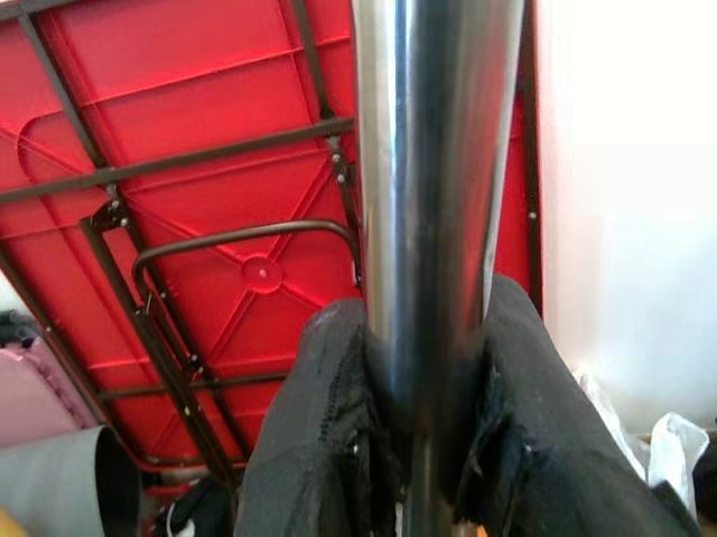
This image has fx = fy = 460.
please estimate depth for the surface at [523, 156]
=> Around 63.1 cm.
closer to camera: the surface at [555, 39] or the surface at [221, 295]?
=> The surface at [555, 39].
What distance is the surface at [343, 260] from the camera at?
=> Around 72.1 cm.
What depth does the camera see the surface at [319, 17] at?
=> Around 55.4 cm.
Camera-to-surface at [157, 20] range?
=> Around 57.2 cm.
